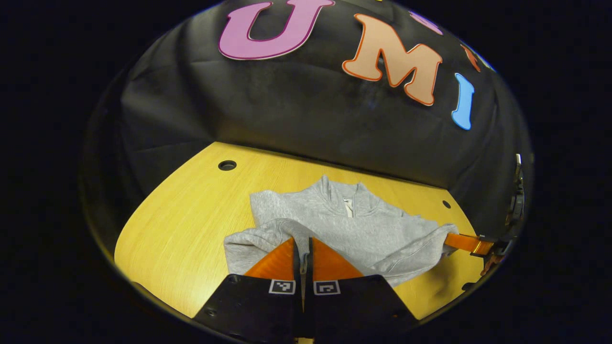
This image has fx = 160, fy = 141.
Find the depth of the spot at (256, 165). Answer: Maybe 0.386 meters.
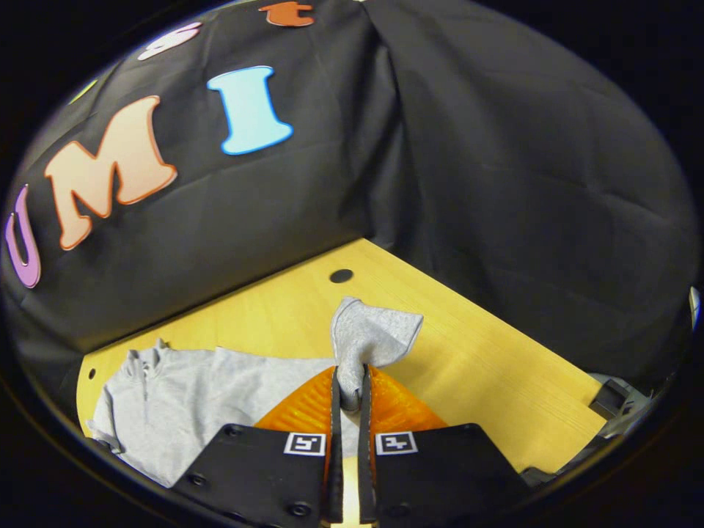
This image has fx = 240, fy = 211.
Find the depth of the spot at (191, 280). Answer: Maybe 0.352 meters.
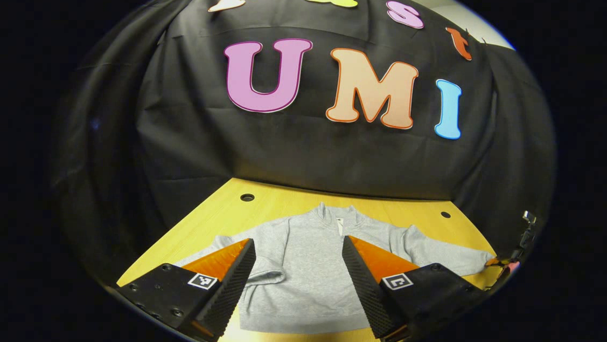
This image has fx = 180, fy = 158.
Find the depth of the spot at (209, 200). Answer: Maybe 0.518 meters.
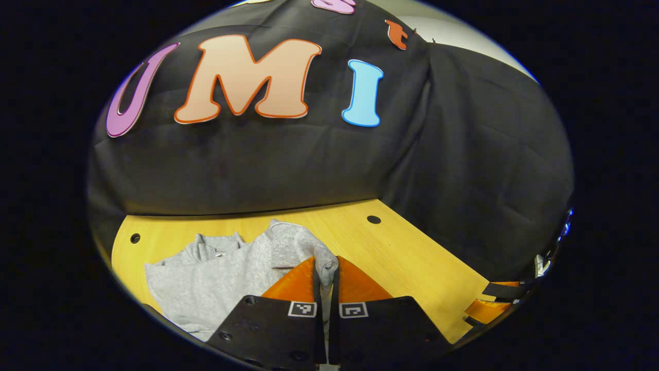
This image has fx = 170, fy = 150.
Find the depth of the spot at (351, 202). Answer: Maybe 0.593 meters.
